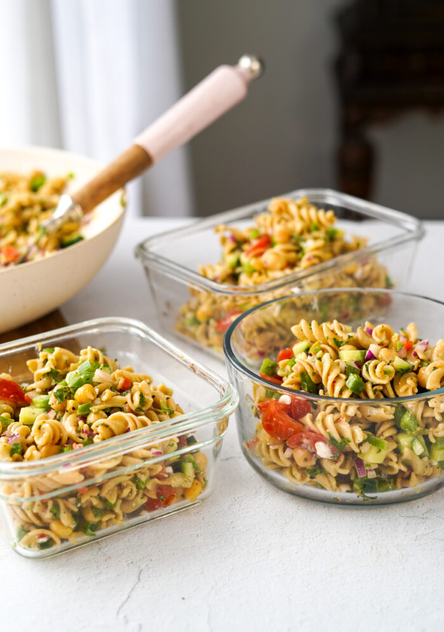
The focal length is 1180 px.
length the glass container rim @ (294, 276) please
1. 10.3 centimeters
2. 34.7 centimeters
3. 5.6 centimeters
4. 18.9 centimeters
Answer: 4
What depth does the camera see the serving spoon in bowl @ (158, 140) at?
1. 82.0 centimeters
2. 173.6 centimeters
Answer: 1
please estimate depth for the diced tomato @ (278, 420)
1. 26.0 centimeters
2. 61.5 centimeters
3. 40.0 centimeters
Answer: 2
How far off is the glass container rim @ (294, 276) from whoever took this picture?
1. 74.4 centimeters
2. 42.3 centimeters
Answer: 1
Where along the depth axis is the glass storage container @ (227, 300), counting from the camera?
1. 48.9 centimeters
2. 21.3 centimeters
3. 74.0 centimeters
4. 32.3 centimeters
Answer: 3
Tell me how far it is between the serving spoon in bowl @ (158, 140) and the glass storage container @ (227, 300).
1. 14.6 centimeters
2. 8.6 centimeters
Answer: 1
